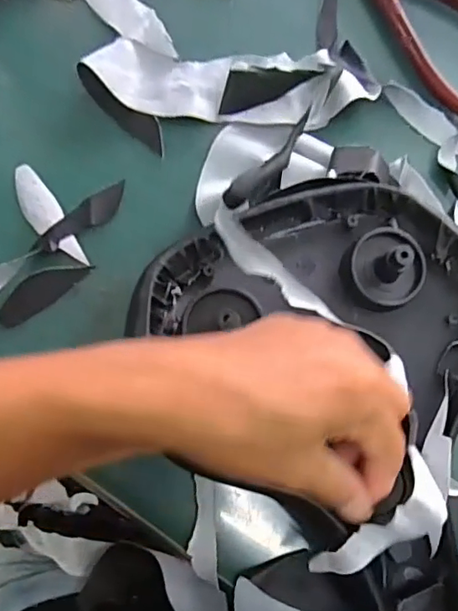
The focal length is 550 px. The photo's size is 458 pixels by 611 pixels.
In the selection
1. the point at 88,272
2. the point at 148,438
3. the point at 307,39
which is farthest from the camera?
the point at 307,39

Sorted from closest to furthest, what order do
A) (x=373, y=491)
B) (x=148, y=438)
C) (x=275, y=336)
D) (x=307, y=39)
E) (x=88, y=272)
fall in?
(x=148, y=438) → (x=275, y=336) → (x=373, y=491) → (x=88, y=272) → (x=307, y=39)

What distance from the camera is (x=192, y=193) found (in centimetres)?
33.5

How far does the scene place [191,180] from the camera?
337 mm

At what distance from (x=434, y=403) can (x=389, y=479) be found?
5.4 centimetres

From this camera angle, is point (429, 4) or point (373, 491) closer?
point (373, 491)

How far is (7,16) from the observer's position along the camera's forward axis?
0.355 meters

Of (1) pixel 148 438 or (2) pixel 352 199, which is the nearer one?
(1) pixel 148 438

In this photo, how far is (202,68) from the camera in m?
0.355

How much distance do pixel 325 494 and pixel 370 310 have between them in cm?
10.8

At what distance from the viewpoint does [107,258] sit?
328mm

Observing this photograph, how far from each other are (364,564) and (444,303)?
5.43 inches

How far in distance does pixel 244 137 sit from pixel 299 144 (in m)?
0.033

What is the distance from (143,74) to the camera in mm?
347

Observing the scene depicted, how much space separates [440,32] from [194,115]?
17.4 cm

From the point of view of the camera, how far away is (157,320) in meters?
0.265

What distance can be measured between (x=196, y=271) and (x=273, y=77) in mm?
134

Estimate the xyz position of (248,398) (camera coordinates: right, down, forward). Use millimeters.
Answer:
(7, 34, 189)

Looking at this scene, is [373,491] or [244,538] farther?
[244,538]

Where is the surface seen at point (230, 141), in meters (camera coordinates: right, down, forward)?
(0.003, -0.093, 0.340)

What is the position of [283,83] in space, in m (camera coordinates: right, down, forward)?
(0.034, -0.126, 0.341)

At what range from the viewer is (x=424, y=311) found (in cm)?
27.9

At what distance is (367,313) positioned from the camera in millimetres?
284
